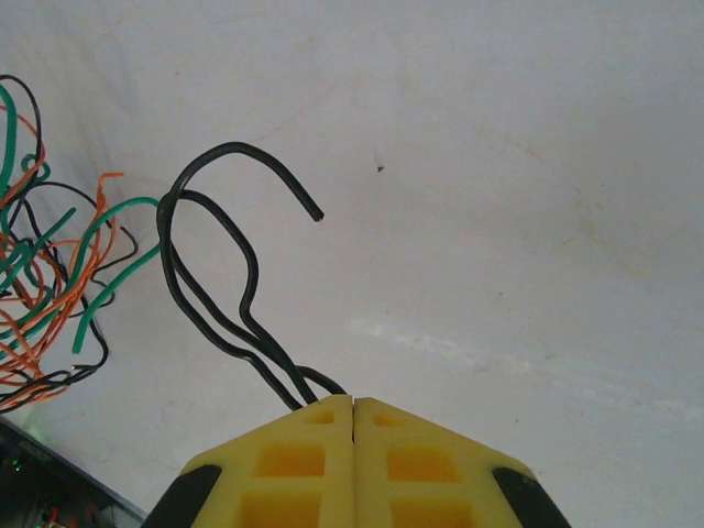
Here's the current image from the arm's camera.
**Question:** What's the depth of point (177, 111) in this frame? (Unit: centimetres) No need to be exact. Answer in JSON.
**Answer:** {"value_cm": 19}

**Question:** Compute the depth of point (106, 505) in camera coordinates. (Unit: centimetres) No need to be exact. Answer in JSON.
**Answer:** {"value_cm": 34}

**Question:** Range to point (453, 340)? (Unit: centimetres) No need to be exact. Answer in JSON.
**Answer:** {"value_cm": 15}

